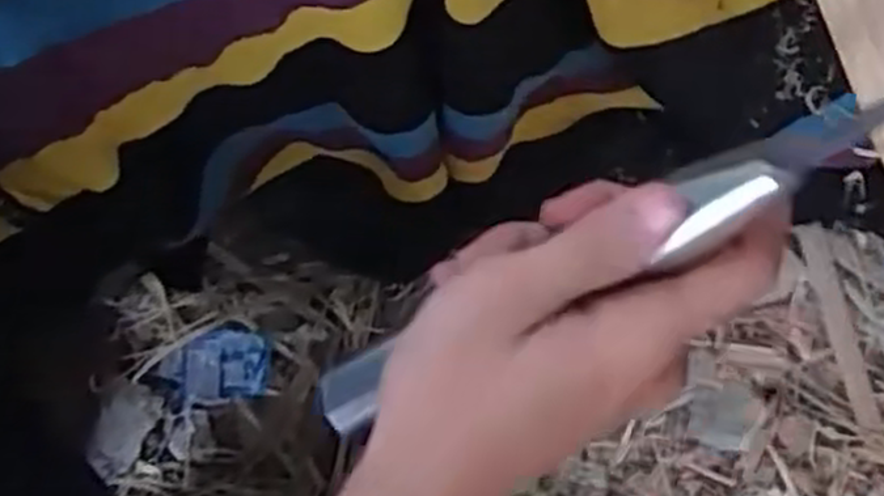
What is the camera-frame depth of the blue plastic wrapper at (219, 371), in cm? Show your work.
Opposite edges: (151, 375), (271, 354)
Physical span across the line of sight ≈ 9.6 cm
Span in the image = √((271 − 151)² + (375 − 354)²) = 122 px
Focal length ≈ 1020 px
Distance = focal length × physical span / span in the image = 1020 × 9.6 / 122 = 80.3 cm
